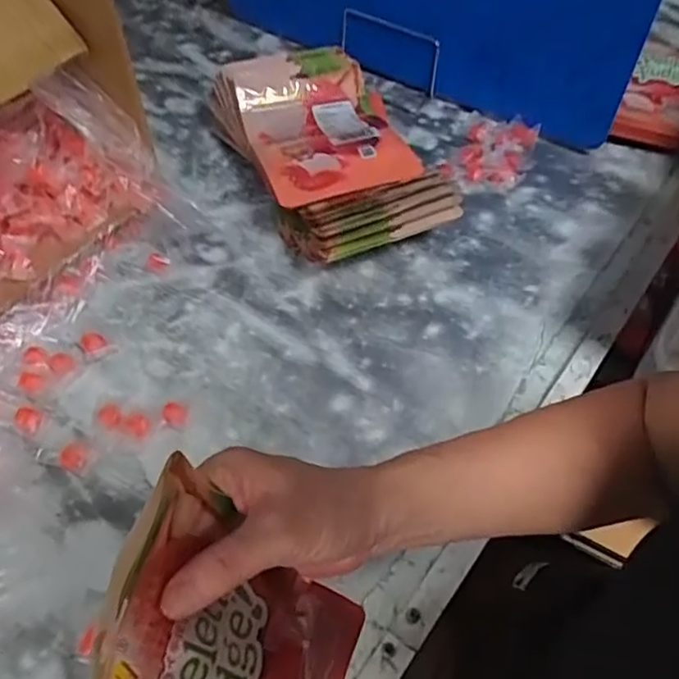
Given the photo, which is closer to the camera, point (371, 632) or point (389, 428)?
point (371, 632)

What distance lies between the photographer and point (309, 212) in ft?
2.110

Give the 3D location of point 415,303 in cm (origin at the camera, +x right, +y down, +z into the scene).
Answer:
(7.8, -3.7, 65.8)

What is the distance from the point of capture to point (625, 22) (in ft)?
2.073

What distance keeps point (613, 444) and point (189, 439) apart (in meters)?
0.350

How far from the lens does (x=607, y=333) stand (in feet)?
2.071

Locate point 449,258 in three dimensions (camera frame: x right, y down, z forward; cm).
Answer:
(12.0, -8.8, 69.4)

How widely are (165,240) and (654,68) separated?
2.267ft

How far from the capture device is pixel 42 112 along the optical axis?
2.123 feet

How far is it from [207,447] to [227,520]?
254 mm

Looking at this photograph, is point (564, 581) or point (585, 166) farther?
point (585, 166)

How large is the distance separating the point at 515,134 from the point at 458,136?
0.070 metres

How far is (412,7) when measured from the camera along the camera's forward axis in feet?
2.335

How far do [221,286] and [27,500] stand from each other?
0.270 meters

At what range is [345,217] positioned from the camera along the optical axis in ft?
2.012

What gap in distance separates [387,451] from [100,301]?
0.337m

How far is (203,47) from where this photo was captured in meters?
0.936

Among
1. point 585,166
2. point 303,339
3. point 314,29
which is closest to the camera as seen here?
point 303,339

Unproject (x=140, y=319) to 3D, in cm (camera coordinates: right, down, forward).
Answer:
(-20.1, -2.0, 64.7)

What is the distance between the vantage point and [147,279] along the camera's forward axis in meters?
0.678

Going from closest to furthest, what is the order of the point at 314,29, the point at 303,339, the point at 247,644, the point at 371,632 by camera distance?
the point at 247,644 < the point at 371,632 < the point at 303,339 < the point at 314,29

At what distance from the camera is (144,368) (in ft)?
2.017

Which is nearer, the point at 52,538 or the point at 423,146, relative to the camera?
the point at 52,538
